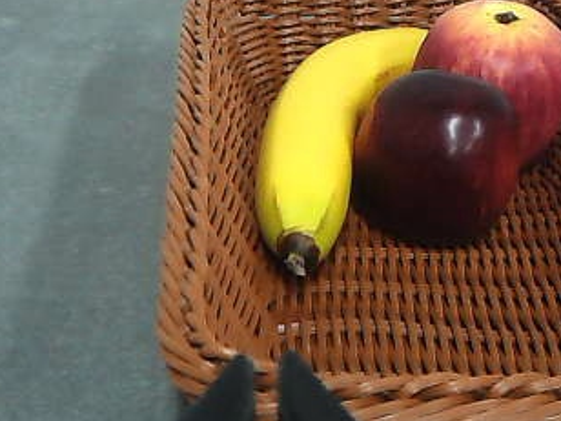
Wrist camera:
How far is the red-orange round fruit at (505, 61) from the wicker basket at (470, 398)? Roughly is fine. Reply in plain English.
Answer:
The distance separating the red-orange round fruit at (505, 61) and the wicker basket at (470, 398) is roughly 17 cm.
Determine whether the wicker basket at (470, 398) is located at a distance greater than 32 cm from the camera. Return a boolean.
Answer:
false
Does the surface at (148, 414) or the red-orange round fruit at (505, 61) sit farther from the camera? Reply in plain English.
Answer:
In terms of distance to the camera, between the surface at (148, 414) and the red-orange round fruit at (505, 61) the larger belongs to the red-orange round fruit at (505, 61).
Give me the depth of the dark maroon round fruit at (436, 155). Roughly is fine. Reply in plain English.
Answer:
From where the picture was taken, the dark maroon round fruit at (436, 155) is about 31 cm away.
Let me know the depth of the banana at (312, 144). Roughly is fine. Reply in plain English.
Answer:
From where the picture was taken, the banana at (312, 144) is about 32 cm away.
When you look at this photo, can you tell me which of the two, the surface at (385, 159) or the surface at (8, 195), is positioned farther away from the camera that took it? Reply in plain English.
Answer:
Of the surface at (385, 159) and the surface at (8, 195), the one farther from the camera is the surface at (8, 195).
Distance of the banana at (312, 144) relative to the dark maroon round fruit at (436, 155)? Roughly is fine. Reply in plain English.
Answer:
In the real scene, the dark maroon round fruit at (436, 155) and the banana at (312, 144) are separated by 5 cm, point to point.
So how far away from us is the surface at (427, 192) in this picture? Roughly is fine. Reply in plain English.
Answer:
The surface at (427, 192) has a depth from the camera of 32 cm.
